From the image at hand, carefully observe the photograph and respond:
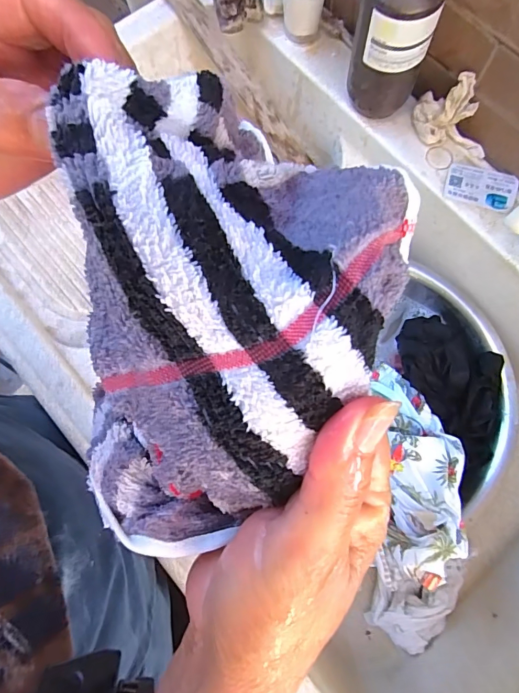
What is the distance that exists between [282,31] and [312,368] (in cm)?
63.5

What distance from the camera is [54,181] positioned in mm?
592

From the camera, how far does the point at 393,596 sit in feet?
1.766

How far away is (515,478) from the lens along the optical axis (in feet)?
1.987

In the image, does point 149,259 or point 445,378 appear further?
point 445,378

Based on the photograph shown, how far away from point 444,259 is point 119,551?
0.527m

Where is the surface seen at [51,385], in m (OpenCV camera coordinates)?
(-0.227, 0.042, 0.462)

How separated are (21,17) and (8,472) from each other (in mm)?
210

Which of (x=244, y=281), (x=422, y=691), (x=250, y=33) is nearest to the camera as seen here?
(x=244, y=281)

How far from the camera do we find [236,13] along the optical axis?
1.848 ft

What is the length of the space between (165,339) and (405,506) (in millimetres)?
434

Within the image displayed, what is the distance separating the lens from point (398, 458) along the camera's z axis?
48.5 centimetres

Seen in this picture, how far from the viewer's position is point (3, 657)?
0.195 metres

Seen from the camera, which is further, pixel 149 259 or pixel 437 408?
pixel 437 408

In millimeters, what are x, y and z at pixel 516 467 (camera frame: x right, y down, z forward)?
(393, 186, 609)

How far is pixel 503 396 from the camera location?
54.3cm

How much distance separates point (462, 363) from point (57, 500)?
0.500 metres

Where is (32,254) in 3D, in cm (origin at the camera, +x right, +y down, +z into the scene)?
(-29.3, -11.8, 54.7)

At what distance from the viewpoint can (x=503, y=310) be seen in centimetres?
55.3

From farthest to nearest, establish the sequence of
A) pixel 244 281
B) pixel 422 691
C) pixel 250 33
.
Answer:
pixel 250 33 → pixel 422 691 → pixel 244 281

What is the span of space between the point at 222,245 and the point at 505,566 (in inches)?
24.65

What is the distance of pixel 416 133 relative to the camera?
530 millimetres

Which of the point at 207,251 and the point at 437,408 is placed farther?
the point at 437,408
